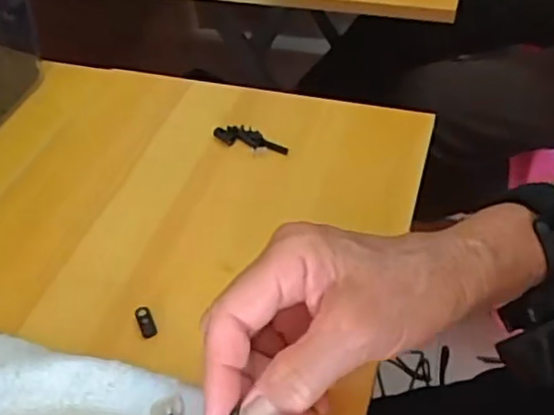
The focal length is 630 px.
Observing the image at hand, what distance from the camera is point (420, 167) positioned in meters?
0.465

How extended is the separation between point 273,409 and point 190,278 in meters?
0.165

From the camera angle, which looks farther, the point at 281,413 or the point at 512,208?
the point at 512,208

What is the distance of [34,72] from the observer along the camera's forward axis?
1.867ft

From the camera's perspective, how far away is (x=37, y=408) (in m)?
0.345

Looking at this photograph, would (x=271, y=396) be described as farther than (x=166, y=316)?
No

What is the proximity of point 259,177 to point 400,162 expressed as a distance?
107 mm

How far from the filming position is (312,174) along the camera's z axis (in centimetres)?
47.3

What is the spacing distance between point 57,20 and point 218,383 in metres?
1.204

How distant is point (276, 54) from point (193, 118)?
3.318 ft

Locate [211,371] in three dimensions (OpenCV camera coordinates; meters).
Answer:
(-0.027, 0.067, 0.259)

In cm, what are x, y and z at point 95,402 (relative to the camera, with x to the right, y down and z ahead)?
(-9.7, 10.5, 34.2)

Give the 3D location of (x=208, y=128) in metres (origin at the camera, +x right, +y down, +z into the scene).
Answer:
(-0.055, -0.063, 0.507)

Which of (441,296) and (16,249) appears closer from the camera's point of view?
(441,296)

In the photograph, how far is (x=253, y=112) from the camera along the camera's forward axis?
1.700 ft

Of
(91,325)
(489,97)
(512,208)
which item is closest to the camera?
(512,208)

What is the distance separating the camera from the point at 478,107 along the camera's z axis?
2.256ft

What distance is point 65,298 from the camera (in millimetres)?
392

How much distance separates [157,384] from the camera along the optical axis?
1.127 ft

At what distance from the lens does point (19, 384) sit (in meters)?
0.343

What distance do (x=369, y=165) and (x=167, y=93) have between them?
0.659 ft

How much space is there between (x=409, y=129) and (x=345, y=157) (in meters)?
0.058

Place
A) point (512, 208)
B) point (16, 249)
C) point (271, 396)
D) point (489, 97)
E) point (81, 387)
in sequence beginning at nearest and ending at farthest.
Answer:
point (271, 396)
point (512, 208)
point (81, 387)
point (16, 249)
point (489, 97)
